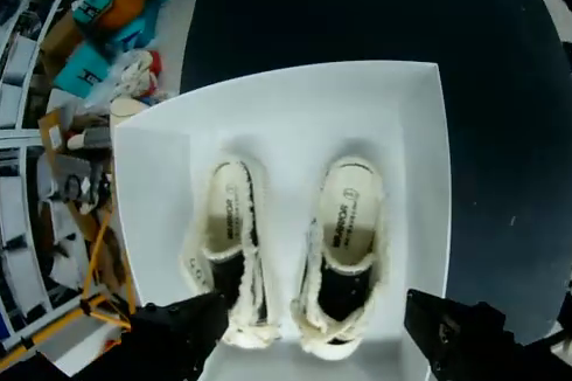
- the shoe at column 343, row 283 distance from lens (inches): 10
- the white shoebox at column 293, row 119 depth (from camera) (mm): 287
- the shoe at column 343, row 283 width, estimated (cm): 8
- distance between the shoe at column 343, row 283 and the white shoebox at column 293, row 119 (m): 0.20
